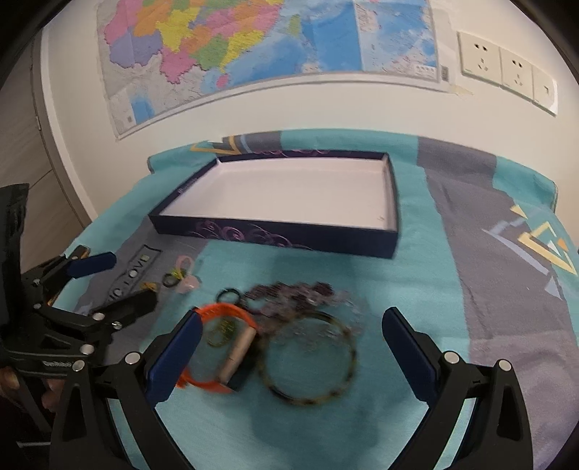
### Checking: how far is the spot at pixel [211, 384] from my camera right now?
10.7 cm

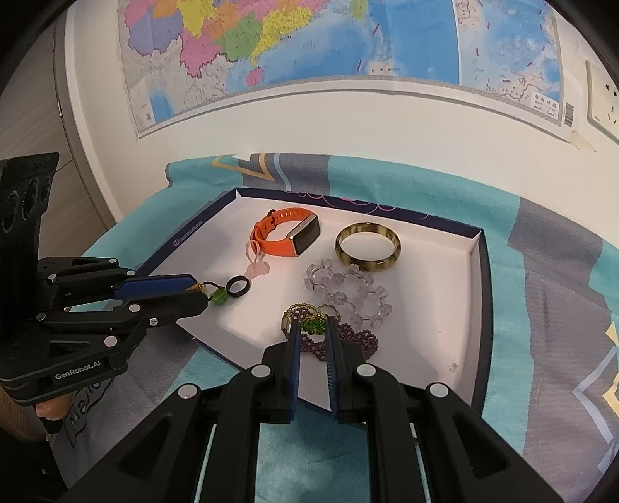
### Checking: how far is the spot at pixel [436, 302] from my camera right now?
16.6 cm

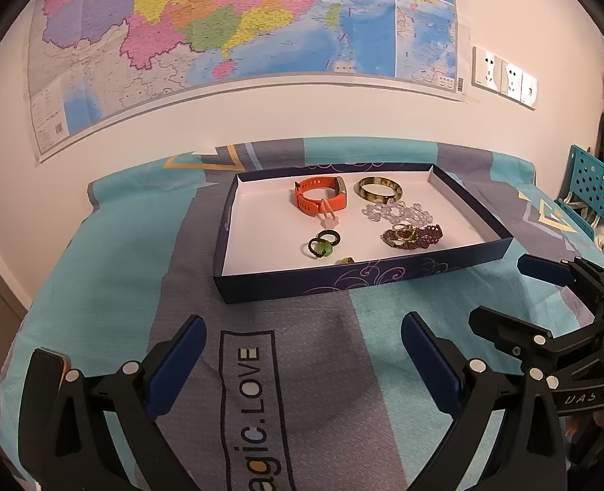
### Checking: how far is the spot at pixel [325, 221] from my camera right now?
25.0 cm

